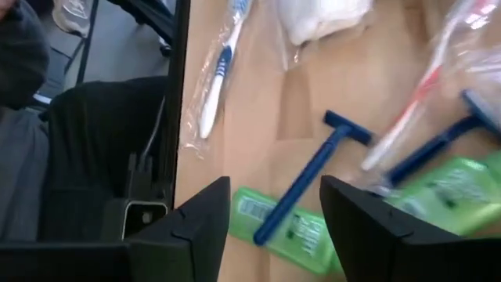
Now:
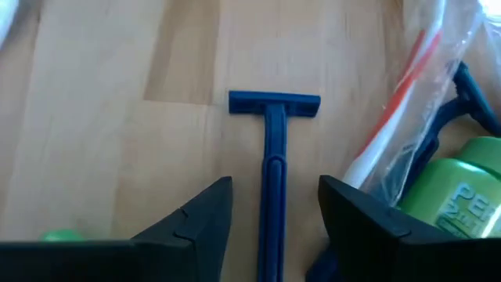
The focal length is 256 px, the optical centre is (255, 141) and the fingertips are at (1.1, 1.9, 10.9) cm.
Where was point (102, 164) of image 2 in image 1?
[260, 178]
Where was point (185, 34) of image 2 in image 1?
[293, 100]
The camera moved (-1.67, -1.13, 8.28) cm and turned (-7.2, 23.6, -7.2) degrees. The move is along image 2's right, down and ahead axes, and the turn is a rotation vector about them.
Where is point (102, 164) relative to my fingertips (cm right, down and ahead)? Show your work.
Same point in image 1: (260, 178)
Lens distortion: small
Corrected for the turn = (260, 178) rotated by (7.2, -23.6, 7.2) degrees = (147, 140)
Shift in x = 147 - 102 = 45 px
Pixels from centre = 147 - 255 = -108 px
Depth = (focal length × move right - pixels from centre × move ahead) / shift = (256 × (-1.67) - (-108) × 8.28) / 45 = (-427.52 - (-894.24)) / 45 = 466.72 / 45 = 10.4 cm
Right of the camera = (x - centre x) × depth / focal length = (102 - 255) × 10.4 / 256 = -6.2 cm
Down from the camera = (y - centre y) × depth / focal length = (164 - 141) × 10.4 / 256 = 0.9 cm
From the fingertips = (right, down, depth) - fingertips = (-6.2, 0.9, 10.4) - (1.1, 1.9, 10.9) = (-7.3, -1.0, -0.5) cm
If I closed now, would that point be between the fingertips? no
